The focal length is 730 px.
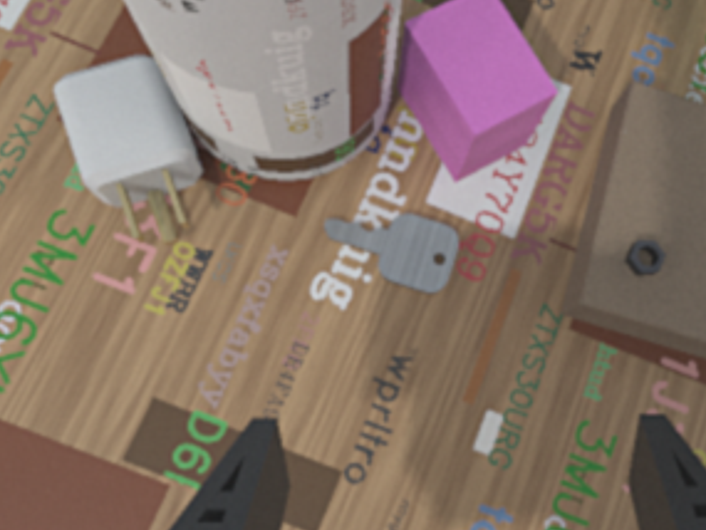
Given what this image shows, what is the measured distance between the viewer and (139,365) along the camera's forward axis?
22.5 cm

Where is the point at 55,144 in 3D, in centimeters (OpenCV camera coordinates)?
(-8.9, -3.7, 24.0)

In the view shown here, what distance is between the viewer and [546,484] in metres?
0.216

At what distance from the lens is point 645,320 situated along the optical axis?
205 mm

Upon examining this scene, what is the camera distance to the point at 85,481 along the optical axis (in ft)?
0.715

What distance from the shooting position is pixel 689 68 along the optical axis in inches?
9.71

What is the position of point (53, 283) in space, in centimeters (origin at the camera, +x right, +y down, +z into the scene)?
(-8.6, 0.6, 23.1)

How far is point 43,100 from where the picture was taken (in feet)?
0.800

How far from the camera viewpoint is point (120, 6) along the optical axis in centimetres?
25.1

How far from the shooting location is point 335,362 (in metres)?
0.225
